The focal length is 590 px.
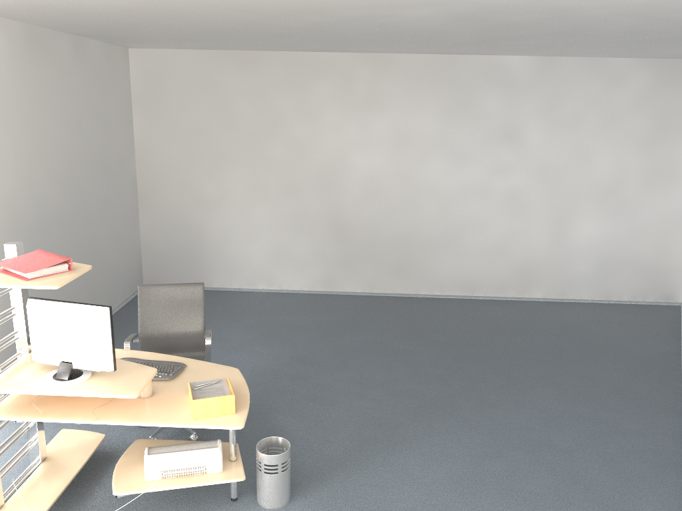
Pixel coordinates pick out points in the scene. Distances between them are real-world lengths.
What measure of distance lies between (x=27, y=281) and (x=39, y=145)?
2.64 m

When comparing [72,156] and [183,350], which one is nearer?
[183,350]

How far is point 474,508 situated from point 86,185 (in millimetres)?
4809

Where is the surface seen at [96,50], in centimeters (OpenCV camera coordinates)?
(-258, -216, 621)

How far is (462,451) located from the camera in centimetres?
423

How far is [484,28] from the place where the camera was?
4641mm

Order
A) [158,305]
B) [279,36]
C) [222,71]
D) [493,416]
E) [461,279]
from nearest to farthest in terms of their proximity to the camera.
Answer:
[158,305] < [493,416] < [279,36] < [222,71] < [461,279]

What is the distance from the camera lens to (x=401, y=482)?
3.86 m

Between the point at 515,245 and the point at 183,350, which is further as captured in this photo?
the point at 515,245

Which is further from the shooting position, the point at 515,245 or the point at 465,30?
the point at 515,245

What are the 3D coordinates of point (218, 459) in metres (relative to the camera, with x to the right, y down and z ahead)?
(-0.71, 1.18, 3.41)

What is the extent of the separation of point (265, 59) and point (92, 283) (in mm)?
3247

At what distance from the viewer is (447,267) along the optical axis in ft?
24.8

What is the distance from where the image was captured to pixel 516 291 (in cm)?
760

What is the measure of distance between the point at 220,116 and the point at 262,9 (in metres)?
3.41

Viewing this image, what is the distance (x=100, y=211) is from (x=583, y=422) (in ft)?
17.0

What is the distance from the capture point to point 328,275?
7.65 metres

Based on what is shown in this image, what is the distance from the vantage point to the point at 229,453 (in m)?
3.65

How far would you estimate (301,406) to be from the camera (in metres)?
4.81

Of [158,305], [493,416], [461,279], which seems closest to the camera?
[158,305]

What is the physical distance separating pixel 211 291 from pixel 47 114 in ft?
10.1

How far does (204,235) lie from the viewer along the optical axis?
7.58 meters

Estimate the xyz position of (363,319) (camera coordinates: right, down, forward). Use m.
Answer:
(0.26, 0.73, 6.81)
